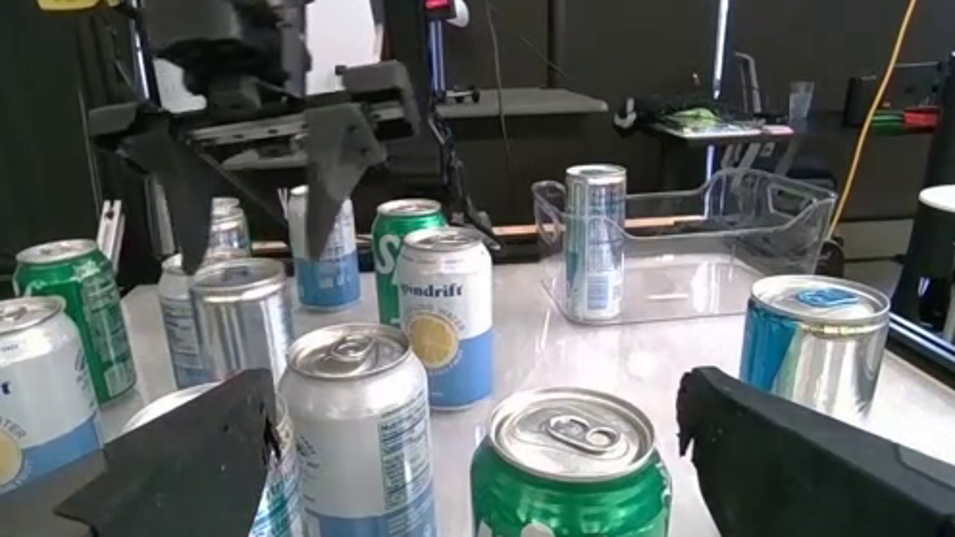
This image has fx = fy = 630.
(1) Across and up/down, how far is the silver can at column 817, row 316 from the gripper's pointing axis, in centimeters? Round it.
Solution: Right by 15 centimeters, down by 5 centimeters.
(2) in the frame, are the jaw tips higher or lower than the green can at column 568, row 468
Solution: Higher.
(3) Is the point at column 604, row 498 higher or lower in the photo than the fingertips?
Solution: Lower.
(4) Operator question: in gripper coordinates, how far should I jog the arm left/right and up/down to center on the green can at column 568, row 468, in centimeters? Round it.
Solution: Right by 3 centimeters, down by 6 centimeters.
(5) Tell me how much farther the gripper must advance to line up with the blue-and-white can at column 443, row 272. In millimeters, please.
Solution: 288 millimeters.
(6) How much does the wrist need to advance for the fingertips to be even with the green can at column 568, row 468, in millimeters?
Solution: 58 millimeters.
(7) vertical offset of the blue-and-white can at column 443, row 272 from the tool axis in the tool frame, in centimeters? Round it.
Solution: Down by 8 centimeters.
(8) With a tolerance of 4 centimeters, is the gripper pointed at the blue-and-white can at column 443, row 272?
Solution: No.
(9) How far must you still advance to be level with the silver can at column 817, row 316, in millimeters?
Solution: 146 millimeters.
